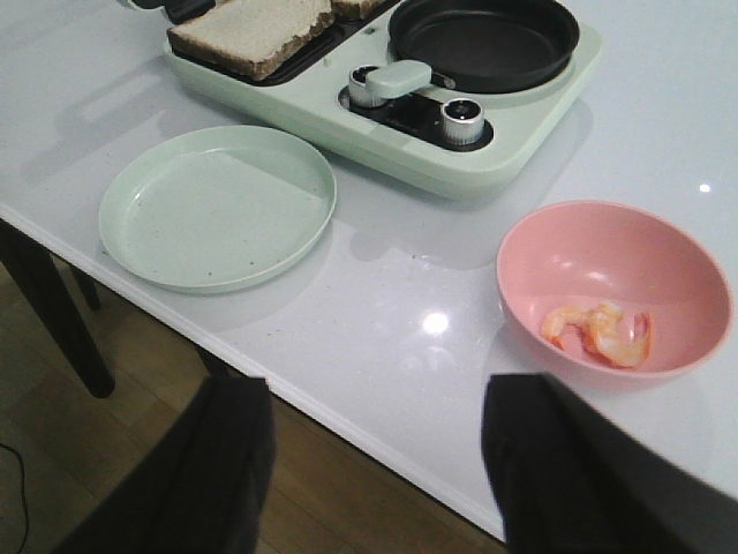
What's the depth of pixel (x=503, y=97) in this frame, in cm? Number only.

46.7

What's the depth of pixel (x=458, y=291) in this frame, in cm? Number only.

41.5

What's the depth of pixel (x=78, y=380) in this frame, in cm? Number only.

125.9

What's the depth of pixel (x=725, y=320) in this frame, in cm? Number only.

32.4

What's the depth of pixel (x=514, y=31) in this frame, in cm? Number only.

54.4

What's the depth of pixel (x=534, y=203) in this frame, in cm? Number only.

47.2

